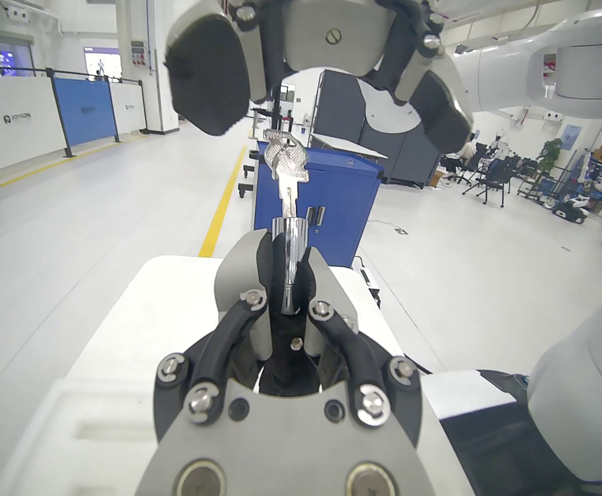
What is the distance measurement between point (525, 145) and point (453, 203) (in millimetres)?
3792

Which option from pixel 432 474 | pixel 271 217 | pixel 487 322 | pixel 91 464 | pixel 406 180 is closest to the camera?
pixel 91 464

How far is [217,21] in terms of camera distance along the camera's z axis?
3.60 inches

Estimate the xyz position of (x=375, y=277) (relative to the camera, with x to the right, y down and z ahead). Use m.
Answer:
(0.686, 0.201, 1.772)

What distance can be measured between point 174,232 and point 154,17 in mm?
5186

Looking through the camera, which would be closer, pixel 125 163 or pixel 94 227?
pixel 94 227

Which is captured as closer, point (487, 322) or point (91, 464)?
point (91, 464)

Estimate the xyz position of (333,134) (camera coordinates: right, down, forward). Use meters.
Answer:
(0.786, -2.034, 3.848)

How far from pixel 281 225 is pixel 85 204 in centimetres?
277.3

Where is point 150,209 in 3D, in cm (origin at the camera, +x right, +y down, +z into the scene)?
(-133.0, -40.9, 213.8)

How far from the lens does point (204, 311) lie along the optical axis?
483mm

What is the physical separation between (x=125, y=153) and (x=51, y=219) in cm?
252.5

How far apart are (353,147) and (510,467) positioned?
2.680m

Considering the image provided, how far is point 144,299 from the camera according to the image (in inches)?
19.07

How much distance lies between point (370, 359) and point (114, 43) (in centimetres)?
728.3

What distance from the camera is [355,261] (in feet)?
6.076

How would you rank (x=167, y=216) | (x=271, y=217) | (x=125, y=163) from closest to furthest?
(x=271, y=217)
(x=167, y=216)
(x=125, y=163)

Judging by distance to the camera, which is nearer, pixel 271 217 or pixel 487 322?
pixel 271 217

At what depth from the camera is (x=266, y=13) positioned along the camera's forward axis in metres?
0.105

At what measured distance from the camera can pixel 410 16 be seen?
10.0cm

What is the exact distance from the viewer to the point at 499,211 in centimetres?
397.2

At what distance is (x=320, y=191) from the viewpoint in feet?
3.718

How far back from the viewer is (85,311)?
1.100 metres
